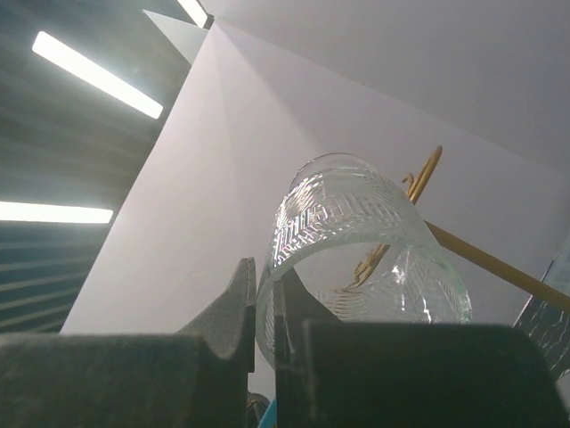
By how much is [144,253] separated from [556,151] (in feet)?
3.19

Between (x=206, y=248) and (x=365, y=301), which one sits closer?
(x=365, y=301)

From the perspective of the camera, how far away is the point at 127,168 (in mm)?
3036

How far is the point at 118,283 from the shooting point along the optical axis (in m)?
1.05

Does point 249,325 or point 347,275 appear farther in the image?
point 347,275

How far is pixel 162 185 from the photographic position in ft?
3.40

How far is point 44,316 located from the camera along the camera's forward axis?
298.4 centimetres

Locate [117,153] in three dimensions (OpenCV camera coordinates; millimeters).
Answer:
(-1255, -448, 2838)

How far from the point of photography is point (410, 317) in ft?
0.49

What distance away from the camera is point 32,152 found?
2.18m

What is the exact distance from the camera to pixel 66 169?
2.48 meters

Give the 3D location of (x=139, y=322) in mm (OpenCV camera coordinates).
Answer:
(-398, 295, 1035)

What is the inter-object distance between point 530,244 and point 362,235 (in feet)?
2.91

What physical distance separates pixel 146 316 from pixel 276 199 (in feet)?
1.57

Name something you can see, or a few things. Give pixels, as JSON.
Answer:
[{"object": "glass", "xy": [358, 241]}]

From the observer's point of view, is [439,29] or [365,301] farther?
[439,29]

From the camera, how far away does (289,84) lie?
0.96 metres

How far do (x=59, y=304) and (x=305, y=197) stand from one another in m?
3.53
